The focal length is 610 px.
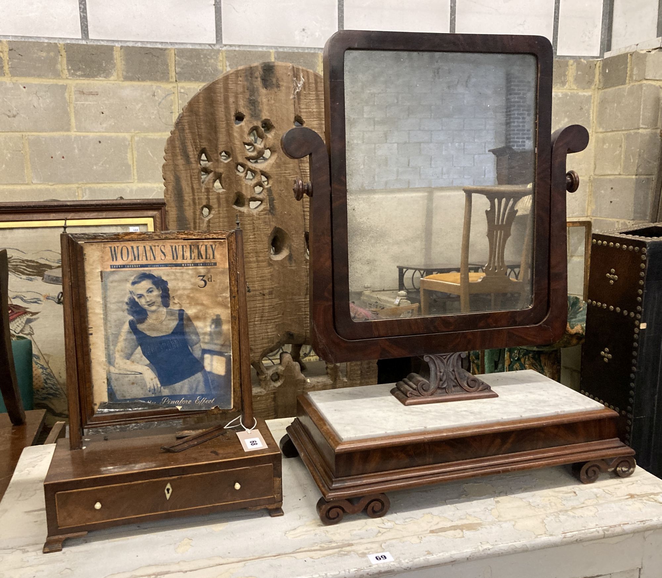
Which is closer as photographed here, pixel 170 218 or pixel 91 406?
pixel 91 406

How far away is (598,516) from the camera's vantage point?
3.70ft

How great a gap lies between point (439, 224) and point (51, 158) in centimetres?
174

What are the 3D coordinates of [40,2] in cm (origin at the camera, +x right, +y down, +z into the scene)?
(-111, -109, 232)

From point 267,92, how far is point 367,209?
0.50 metres

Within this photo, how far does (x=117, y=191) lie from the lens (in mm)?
2428

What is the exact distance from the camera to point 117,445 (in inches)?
45.5

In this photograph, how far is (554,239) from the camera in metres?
1.30

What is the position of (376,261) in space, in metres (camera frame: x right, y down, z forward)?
(0.09, -0.06, 1.23)

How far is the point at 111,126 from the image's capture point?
237 cm

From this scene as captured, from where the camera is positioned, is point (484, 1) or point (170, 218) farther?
point (484, 1)

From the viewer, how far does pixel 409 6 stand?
2.69 metres

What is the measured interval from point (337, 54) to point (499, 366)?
5.27 ft

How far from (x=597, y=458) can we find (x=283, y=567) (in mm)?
678

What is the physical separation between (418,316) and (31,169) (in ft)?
5.80

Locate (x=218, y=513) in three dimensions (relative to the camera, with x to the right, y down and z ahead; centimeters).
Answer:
(-21, 42, 115)

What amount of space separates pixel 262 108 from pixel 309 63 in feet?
3.68

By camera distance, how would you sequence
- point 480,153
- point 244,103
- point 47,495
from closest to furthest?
1. point 47,495
2. point 480,153
3. point 244,103

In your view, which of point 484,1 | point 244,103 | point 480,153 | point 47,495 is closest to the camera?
point 47,495

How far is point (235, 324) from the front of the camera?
1.20m

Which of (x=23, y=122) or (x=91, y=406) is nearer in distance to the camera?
(x=91, y=406)

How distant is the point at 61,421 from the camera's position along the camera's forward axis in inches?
73.0

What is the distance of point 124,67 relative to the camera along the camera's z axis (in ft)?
7.67
